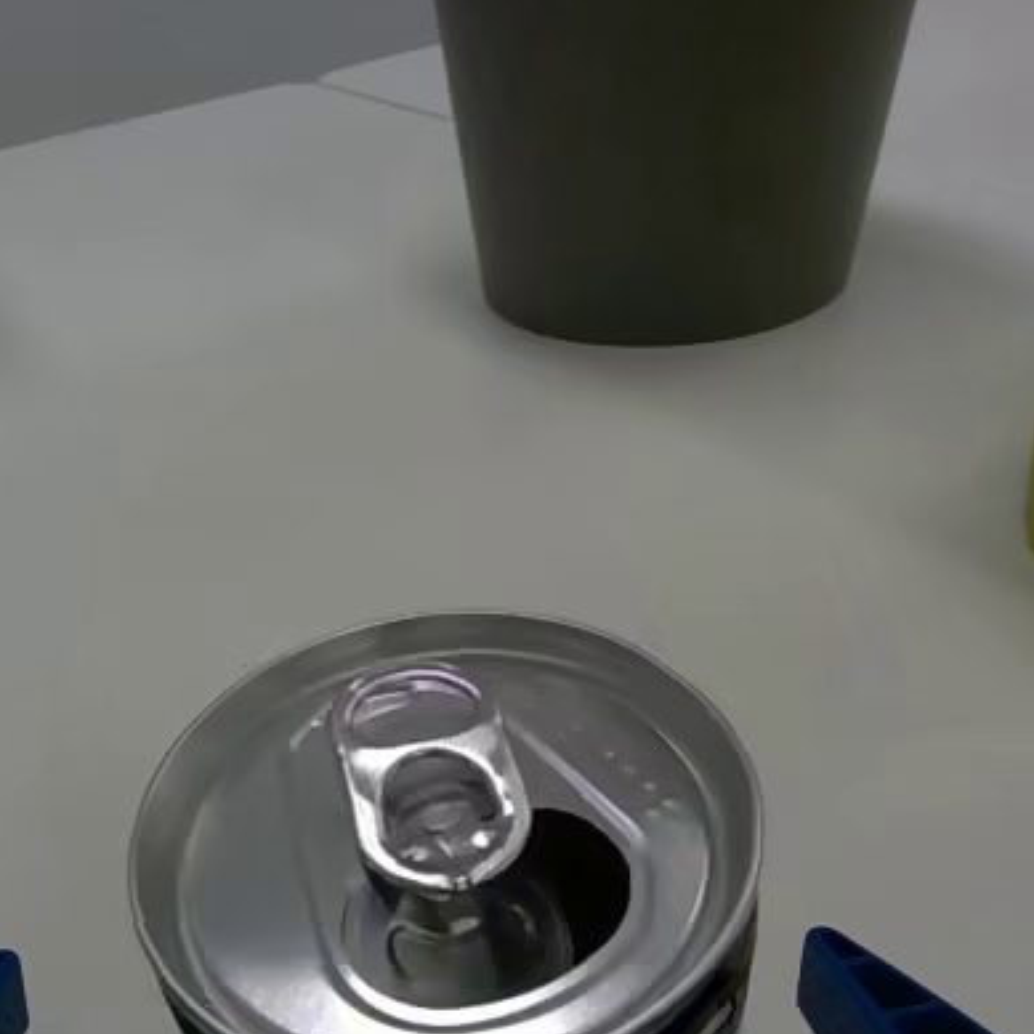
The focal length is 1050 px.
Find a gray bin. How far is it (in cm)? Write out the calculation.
Pixel: (649, 78)
Opposite edges: (450, 79), (894, 79)
Span in the image = 894 − 450 = 444 px
Physical span ≈ 15.6 cm
Distance from the camera = focal length × physical span / span in the image = 1050 × 15.6 / 444 = 36.9 cm
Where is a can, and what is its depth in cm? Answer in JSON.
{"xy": [477, 976], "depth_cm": 7.6}
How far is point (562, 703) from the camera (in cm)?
9.4
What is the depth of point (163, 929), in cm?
8.2
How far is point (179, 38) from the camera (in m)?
1.03
